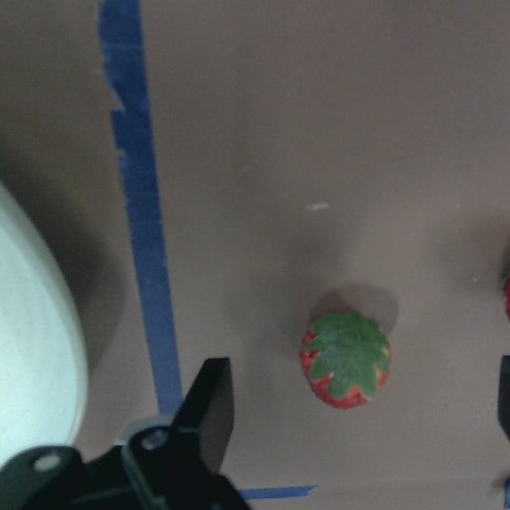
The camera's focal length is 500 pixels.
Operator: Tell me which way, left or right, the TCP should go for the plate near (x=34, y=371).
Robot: Left!
